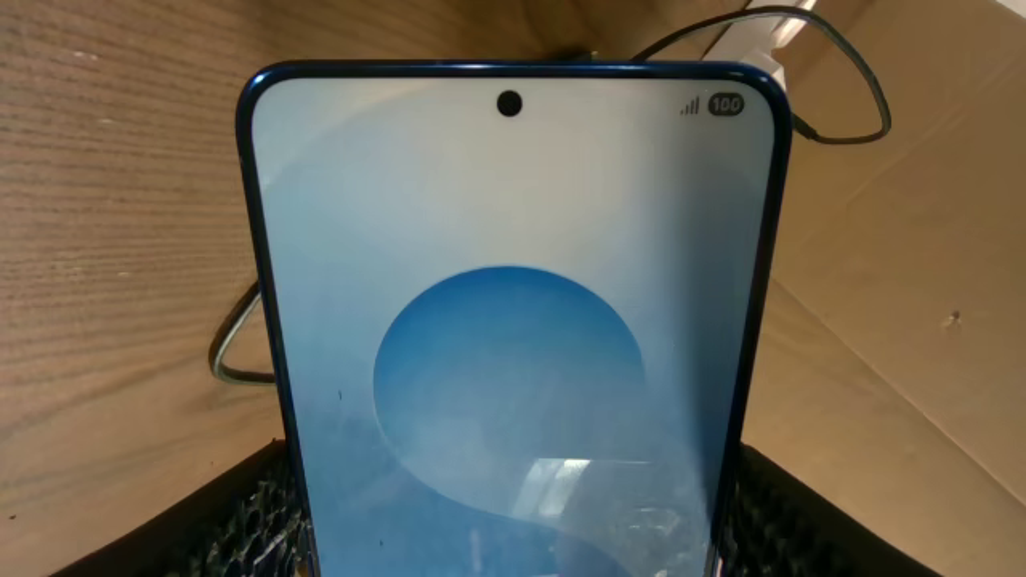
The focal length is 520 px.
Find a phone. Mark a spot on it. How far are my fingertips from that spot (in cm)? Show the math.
Where the fingertips would meet: pixel (511, 473), depth ≈ 9.5 cm
Phone: pixel (515, 213), depth ≈ 7.2 cm
Ahead = object depth - fingertip depth = 7.2 - 9.5 = -2.3 cm
Right of the fingertips ≈ 0.1 cm
Down from the fingertips ≈ -4.4 cm
Distance = √(ahead² + right² + down²) = √((-2.3)² + 0.1² + (-4.4)²) = 5.0 cm
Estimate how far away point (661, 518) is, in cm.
8.7
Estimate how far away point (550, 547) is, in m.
0.089
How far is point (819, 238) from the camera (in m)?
0.740
